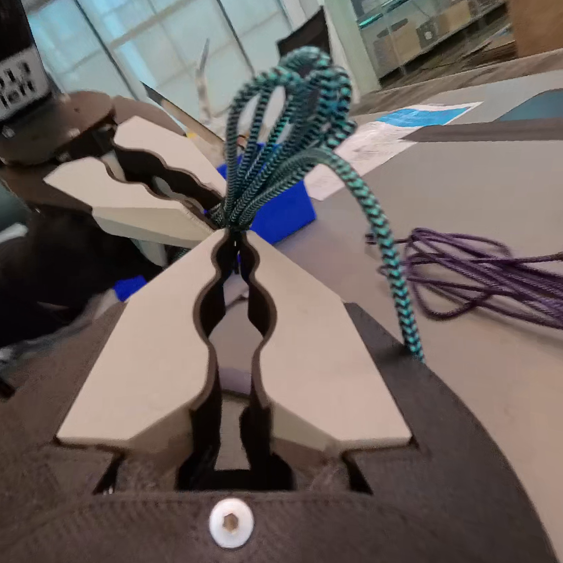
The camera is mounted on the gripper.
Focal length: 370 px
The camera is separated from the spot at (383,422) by 7.1 centimetres.
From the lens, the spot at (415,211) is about 40.3 centimetres away.
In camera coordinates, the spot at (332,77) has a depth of 8.7 centimetres.
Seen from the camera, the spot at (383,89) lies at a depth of 475.8 centimetres.
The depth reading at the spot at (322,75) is 8.6 centimetres.
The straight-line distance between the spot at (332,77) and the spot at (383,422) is 7.5 centimetres.
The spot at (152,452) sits 6.3 centimetres from the camera.
